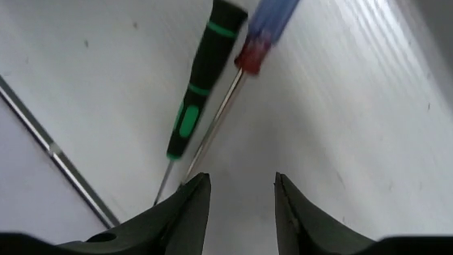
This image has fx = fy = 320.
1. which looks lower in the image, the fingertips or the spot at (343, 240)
The spot at (343, 240)
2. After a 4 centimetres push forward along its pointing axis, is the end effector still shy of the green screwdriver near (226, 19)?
Yes
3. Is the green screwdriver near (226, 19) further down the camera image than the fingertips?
No
